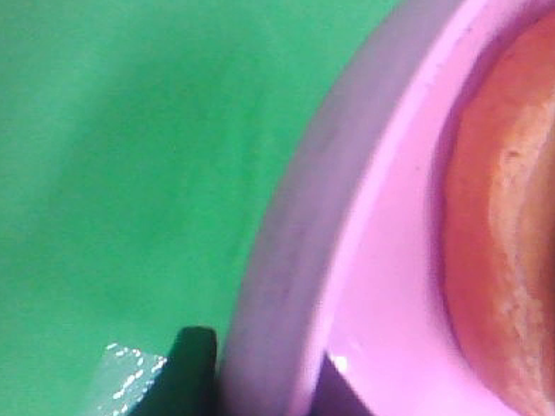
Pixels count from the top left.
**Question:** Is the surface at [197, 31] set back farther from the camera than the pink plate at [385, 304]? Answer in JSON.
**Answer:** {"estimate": true}

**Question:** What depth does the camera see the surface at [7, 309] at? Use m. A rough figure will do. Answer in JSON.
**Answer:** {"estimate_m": 0.27}

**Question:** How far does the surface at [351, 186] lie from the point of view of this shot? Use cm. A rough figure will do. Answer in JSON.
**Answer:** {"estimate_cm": 9}

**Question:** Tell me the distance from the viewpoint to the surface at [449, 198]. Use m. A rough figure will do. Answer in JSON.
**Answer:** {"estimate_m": 0.15}

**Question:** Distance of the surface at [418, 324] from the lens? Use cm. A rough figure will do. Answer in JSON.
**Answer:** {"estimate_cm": 15}

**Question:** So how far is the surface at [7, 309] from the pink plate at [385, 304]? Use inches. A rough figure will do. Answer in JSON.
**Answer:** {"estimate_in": 7}

